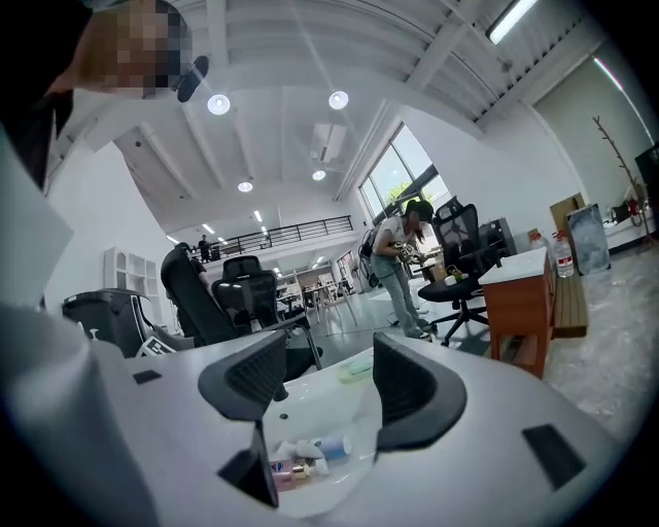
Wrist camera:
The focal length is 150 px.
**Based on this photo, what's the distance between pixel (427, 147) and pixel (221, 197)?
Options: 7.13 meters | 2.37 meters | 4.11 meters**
7.13 meters

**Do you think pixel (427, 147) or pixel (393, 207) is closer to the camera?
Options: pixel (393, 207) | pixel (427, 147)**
pixel (427, 147)

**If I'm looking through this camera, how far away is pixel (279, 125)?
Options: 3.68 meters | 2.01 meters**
3.68 meters

